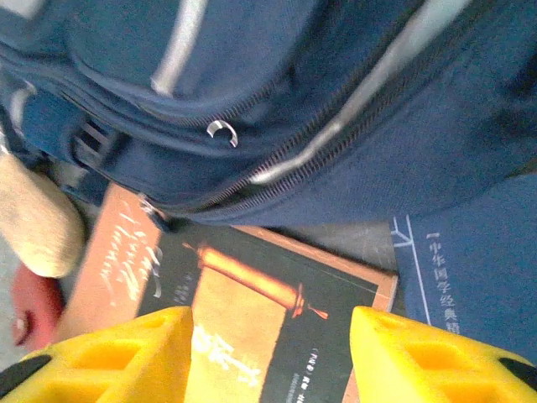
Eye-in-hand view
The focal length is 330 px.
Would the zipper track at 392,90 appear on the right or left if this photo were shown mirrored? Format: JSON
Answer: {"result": "left"}
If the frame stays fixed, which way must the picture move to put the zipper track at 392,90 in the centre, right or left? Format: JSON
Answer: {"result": "left"}
